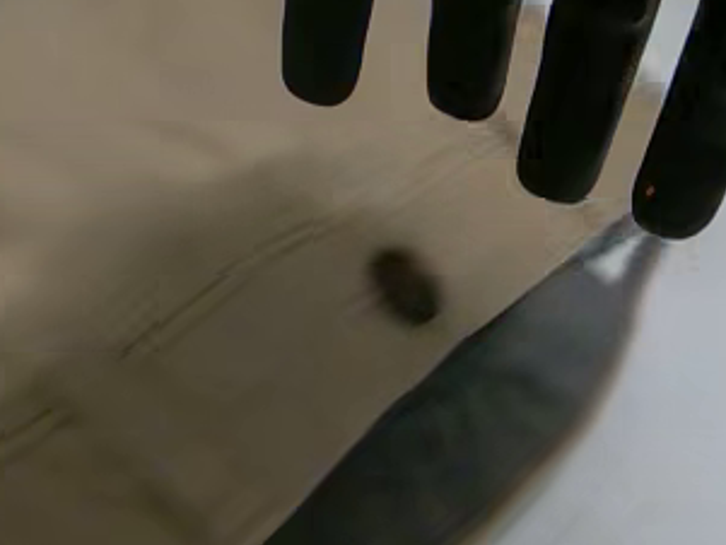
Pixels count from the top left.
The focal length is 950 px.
[INFO] pixel (x=541, y=420) z distance from camera: 246mm.
[INFO] pixel (x=719, y=497) camera range: 252mm.
[INFO] pixel (x=657, y=425) distance from viewpoint: 264mm.
